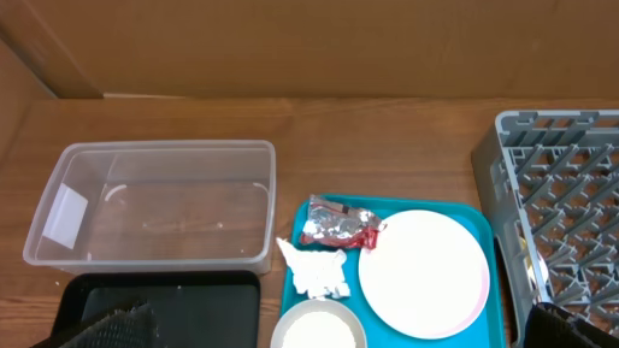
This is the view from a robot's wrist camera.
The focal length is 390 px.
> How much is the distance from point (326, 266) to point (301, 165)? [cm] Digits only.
19.4
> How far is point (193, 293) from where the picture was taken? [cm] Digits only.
57.6
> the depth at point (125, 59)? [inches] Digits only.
28.0
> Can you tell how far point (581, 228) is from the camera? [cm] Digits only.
56.3
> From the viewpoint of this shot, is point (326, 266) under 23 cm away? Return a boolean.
False
